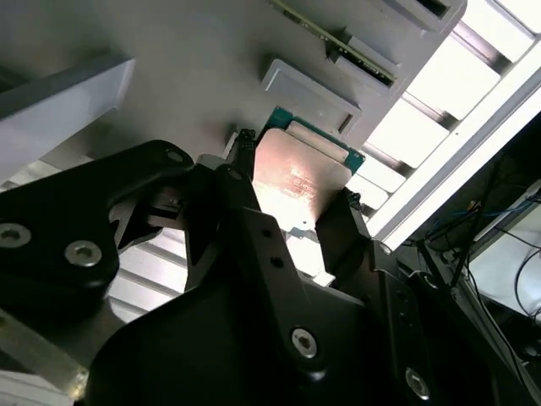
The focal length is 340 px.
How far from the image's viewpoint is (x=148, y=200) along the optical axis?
10.0cm

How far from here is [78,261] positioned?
0.061m

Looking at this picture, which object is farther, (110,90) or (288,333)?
(110,90)

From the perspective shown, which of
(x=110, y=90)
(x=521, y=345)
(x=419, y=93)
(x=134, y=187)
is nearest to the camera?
(x=134, y=187)

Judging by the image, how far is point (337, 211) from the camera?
0.147 metres

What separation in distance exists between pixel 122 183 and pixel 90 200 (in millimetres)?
11

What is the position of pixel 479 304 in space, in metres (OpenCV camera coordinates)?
(0.645, 0.315, 1.016)

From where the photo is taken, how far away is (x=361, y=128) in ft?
0.673

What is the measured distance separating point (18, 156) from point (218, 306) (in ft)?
0.329

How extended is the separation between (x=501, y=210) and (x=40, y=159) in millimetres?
1105

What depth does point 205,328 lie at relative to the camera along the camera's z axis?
6.5 centimetres

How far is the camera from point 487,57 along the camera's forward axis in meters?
0.189

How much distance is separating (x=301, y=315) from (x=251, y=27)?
0.160m

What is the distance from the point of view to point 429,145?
218mm

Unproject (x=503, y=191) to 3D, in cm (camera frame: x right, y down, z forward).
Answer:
(79.7, -3.3, 112.9)

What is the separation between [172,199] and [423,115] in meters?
0.172

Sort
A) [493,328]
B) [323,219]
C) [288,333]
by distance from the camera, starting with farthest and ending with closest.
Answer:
1. [493,328]
2. [323,219]
3. [288,333]

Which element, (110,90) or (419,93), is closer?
(110,90)

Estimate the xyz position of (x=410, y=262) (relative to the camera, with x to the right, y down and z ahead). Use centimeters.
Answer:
(51.6, 22.4, 121.9)

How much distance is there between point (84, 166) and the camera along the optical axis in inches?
3.27

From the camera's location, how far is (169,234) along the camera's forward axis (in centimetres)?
26.5

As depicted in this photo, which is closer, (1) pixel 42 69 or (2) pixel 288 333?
(2) pixel 288 333

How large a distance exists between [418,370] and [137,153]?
8.9cm
